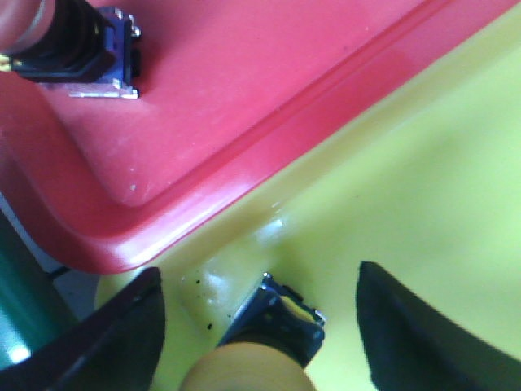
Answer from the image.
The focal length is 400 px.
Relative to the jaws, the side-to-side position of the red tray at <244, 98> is 8 millimetres left.
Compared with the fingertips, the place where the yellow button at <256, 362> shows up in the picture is lower.
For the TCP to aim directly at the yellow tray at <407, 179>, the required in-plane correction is 60 millimetres right and 16 millimetres up.
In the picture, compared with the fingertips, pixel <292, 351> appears lower.
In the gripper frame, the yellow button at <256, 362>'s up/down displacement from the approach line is 4 millimetres down.
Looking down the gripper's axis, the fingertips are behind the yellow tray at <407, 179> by 57 millimetres.
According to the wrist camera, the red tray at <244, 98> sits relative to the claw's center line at 46 millimetres up.
